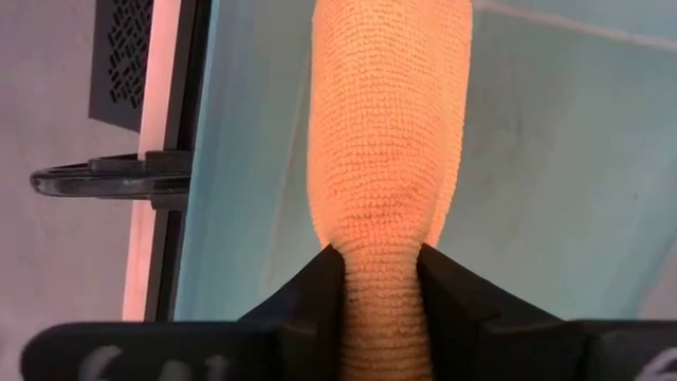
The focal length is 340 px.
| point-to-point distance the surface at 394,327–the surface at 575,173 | 114mm |
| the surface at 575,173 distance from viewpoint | 144mm |
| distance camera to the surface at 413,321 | 83mm |
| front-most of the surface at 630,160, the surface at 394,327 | the surface at 394,327 |
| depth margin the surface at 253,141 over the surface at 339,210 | 67mm |
